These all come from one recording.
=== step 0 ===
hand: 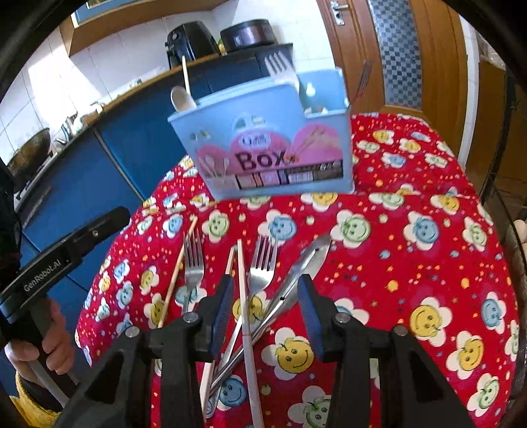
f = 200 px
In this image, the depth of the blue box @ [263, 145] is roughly 18.5 cm.
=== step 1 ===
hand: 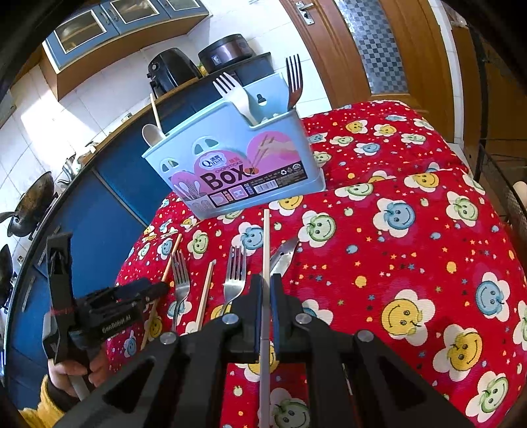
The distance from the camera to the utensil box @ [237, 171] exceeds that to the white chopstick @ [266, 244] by 5.7 cm.
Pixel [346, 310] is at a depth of 12.5 cm.
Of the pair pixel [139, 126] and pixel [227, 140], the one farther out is pixel [139, 126].
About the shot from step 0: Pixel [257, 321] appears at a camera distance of 15.3 cm.
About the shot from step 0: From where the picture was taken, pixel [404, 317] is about 11.4 cm away.
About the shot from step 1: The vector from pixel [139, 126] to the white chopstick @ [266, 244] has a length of 69.0 cm.
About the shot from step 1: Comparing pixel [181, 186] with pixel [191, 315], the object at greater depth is pixel [181, 186].
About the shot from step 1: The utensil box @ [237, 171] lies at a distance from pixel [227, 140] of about 3.8 cm.
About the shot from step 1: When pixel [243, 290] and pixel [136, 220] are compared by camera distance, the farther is pixel [136, 220].
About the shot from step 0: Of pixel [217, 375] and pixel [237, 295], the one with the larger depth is pixel [237, 295].
